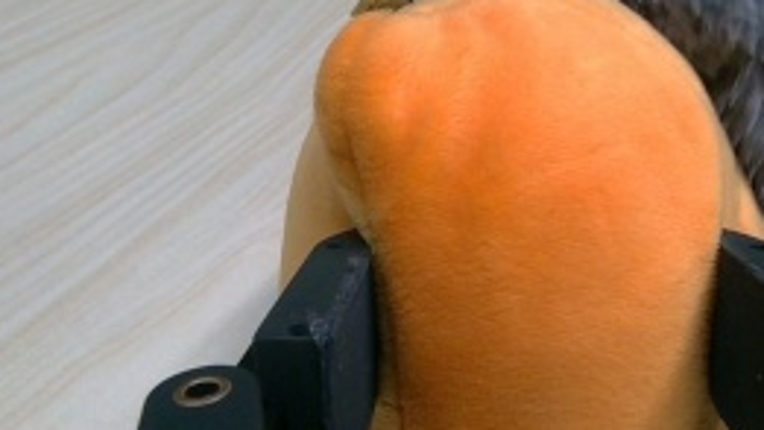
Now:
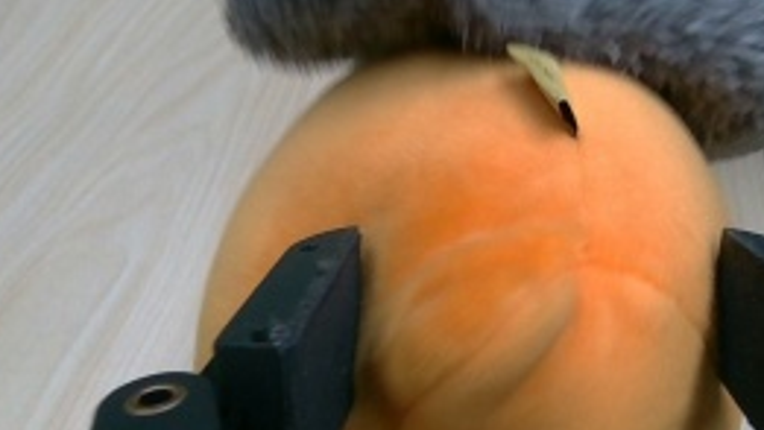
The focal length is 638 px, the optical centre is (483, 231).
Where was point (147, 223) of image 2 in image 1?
hidden
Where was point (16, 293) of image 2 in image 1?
[212, 282]
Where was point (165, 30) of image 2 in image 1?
hidden
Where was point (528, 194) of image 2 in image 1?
moved
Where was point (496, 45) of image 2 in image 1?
moved
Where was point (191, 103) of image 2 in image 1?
hidden
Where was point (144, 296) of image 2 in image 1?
hidden
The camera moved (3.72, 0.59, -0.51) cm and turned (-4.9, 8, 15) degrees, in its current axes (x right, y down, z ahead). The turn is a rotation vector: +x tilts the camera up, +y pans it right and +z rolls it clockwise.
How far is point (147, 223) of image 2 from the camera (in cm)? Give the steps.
Same point in image 1: hidden, so can't triangulate
Estimated depth: about 22.4 cm
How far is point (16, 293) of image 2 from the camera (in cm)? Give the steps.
Same point in image 1: (212, 282)
Lens distortion: small
Without the rotation = (212, 282) rotated by (4.9, -8, -15) degrees = (121, 314)
Shift in x = 121 - 16 = 105 px
Pixels from centre = 121 - 483 = -362 px
Depth = (focal length * move right - pixels from centre * move ahead) / shift = (638 * 3.72 - (-362) * (-0.51)) / 105 = (2373.36 - 184.62) / 105 = 2188.74 / 105 = 20.8 cm
